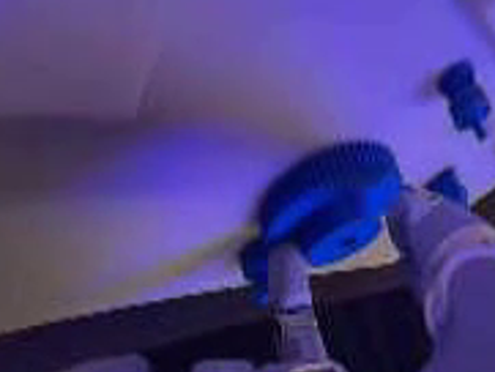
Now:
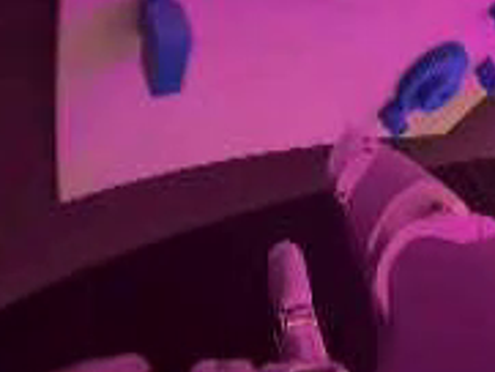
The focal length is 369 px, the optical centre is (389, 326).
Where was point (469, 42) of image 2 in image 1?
[407, 146]
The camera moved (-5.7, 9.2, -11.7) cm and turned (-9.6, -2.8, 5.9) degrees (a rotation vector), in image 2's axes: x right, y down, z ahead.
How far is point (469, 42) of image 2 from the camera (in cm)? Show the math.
Match in image 1: (407, 146)
Lens distortion: too large to triangulate
Depth ~ 24.7 cm
